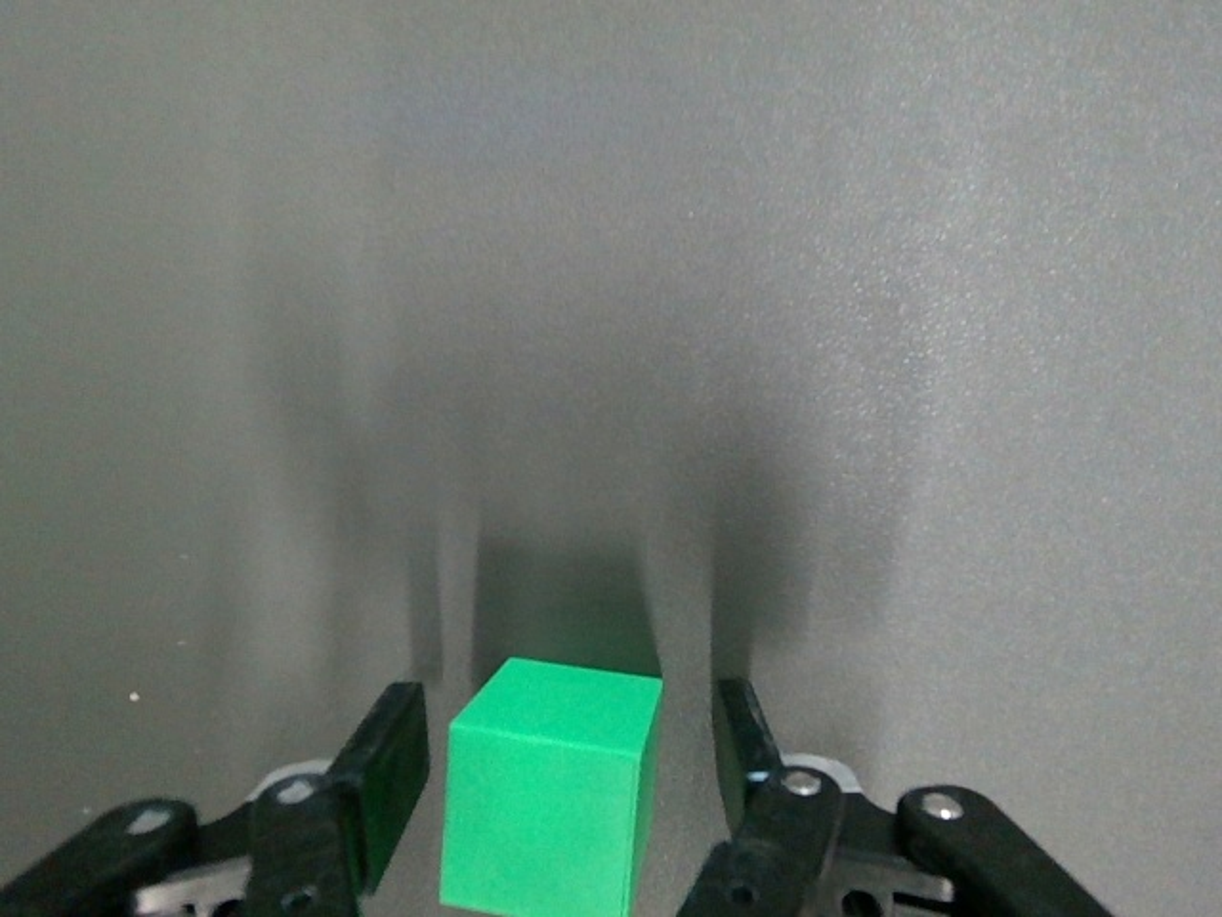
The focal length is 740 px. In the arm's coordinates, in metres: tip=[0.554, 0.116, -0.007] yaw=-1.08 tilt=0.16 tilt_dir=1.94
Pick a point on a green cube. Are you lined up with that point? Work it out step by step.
Green cube: pixel (548, 803)
Spot straight below the gripper: (570, 746)
Error right in the picture ≈ 0.005 m (measured in the arm's xy plane; from this camera angle, the point appears left of the landing spot)
Error up in the picture ≈ 0.007 m (measured in the arm's xy plane; from this camera angle, the point appears below the landing spot)
Picture right, in the arm's axes = (cos(yaw), sin(yaw)) = (cos(-1.08), sin(-1.08)) = (0.471, -0.882)
Picture up, in the arm's axes = (-sin(yaw), cos(yaw)) = (0.882, 0.471)
Move = error right × picture right + error up × picture up = 0.005 × (0.471, -0.882) + 0.007 × (0.882, 0.471) = (0.009, -0.001) m
Target = tip + move = (0.554, 0.116) + (0.009, -0.001) = (0.563, 0.115) m
Distance to move = √(0.009² + (-0.001)²) = 0.009 m
Lined up (within 0.02 m)? 0.009 < 0.02, so yes
